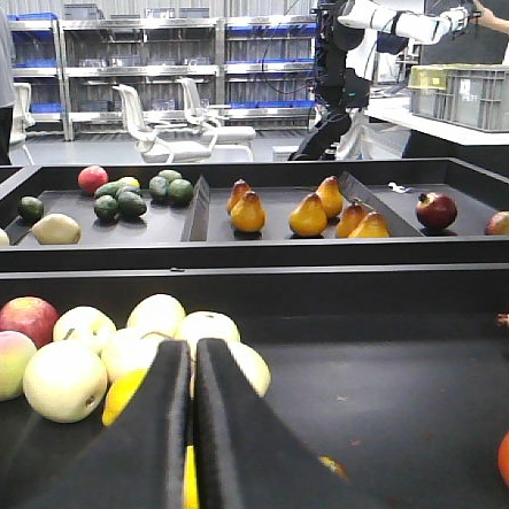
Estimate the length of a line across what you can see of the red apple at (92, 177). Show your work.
Real size ≈ 7.8 cm
Opposite edges: (81, 187), (102, 169)
Size in pixels = sqrt((102 - 81)^2 + (187 - 169)^2) = 28 px
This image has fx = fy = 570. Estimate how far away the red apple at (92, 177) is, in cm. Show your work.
Distance from the camera = focal length * real size / size in pixels = 570 * 7.8 / 28 = 158.8 cm
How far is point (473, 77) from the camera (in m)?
2.173
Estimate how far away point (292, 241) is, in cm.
93.4
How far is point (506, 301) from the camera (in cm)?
82.8
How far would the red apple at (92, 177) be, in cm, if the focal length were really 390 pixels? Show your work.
Distance from the camera = focal length * real size / size in pixels = 390 * 7.8 / 28 = 108.6 cm
